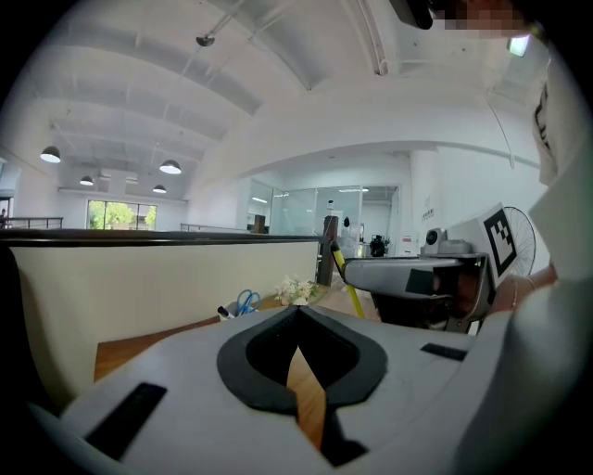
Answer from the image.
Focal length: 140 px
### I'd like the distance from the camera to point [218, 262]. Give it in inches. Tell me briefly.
Point [218, 262] is at a depth of 17.8 in.

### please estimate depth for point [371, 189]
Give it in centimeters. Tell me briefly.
In camera coordinates, point [371, 189] has a depth of 335.6 cm.

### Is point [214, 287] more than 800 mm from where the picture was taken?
No.

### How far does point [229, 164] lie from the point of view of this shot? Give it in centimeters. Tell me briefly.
In camera coordinates, point [229, 164] has a depth of 301.5 cm.

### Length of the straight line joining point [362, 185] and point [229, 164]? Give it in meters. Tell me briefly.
The distance separating point [362, 185] and point [229, 164] is roughly 3.308 m.

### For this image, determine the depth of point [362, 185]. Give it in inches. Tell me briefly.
The distance from the camera to point [362, 185] is 123.3 in.

